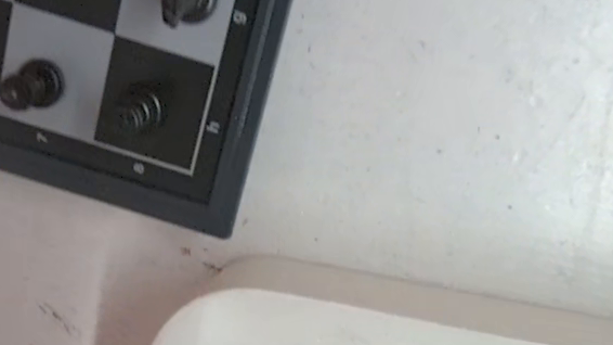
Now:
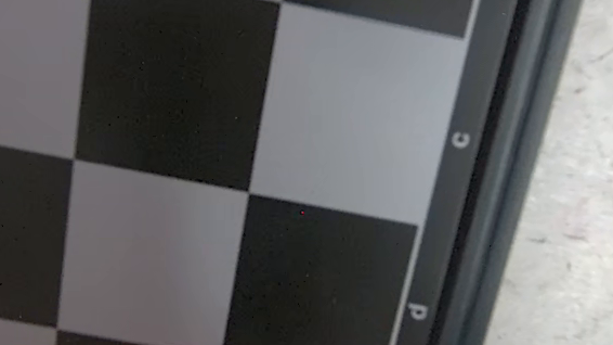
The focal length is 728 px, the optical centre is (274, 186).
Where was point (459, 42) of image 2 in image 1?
out of view
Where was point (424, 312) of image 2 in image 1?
out of view
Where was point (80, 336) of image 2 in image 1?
out of view
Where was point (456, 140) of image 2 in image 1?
out of view
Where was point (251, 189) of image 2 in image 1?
out of view
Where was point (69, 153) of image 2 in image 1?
out of view
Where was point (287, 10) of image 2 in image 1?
out of view
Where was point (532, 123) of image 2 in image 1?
out of view
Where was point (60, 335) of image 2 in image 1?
out of view
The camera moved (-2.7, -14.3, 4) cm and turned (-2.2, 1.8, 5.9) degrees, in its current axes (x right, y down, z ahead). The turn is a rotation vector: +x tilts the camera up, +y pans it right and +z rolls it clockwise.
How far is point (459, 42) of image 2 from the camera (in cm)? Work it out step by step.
Match in image 1: out of view, so can't triangulate
Depth by eye ≈ 10.7 cm
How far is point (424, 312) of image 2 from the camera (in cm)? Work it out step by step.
Match in image 1: out of view, so can't triangulate
Depth by eye ≈ 11.9 cm
